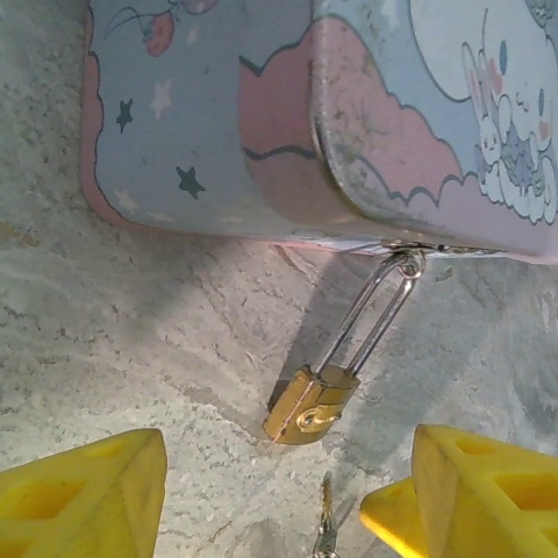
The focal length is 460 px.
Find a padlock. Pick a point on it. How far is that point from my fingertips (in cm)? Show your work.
Where the fingertips would meet: pixel (286, 451), depth ≈ 9.3 cm
Padlock: pixel (312, 401), depth ≈ 14.5 cm
Ahead = object depth - fingertip depth = 14.5 - 9.3 = 5.2 cm
Right of the fingertips ≈ 0.9 cm
Down from the fingertips ≈ 0.4 cm
Distance = √(ahead² + right² + down²) = √(5.2² + 0.9² + 0.4²) = 5.3 cm
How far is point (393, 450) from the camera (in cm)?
22.4
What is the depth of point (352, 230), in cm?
8.2
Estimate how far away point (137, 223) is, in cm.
11.2
